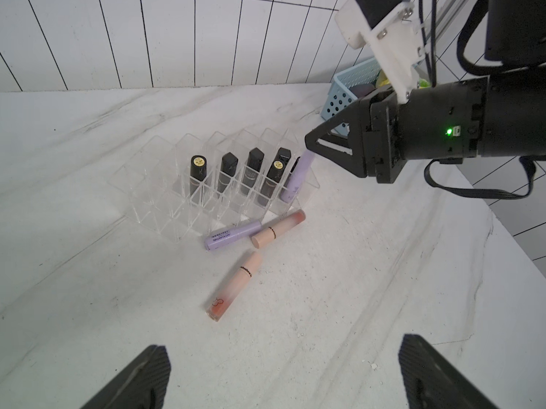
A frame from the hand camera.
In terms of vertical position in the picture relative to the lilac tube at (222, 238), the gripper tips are further down.
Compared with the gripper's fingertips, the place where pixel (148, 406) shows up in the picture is lower.
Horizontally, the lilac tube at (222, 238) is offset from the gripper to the left.
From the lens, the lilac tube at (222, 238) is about 13 inches away.
